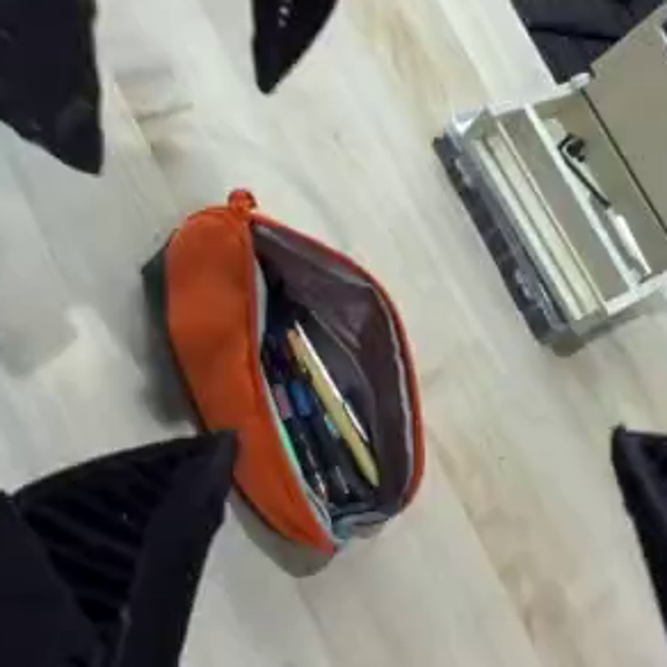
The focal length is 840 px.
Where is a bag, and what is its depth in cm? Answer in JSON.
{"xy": [282, 325], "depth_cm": 52.9}
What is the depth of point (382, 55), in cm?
70.3
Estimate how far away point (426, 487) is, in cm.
58.5
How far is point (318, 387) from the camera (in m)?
0.543
